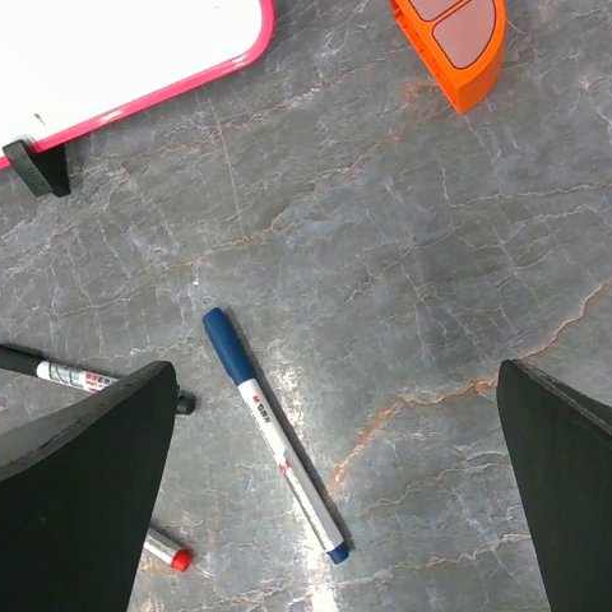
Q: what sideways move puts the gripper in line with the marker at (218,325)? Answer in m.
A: left by 0.063 meters
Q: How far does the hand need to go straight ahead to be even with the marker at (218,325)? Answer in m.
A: approx. 0.094 meters
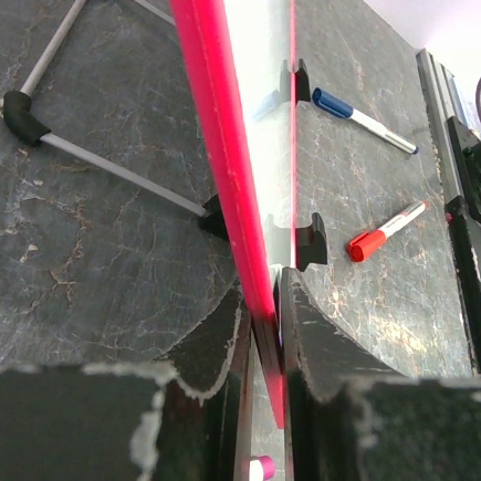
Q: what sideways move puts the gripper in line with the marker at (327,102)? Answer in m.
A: right by 0.048 meters
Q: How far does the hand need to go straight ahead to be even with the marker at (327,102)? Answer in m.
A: approx. 0.256 meters
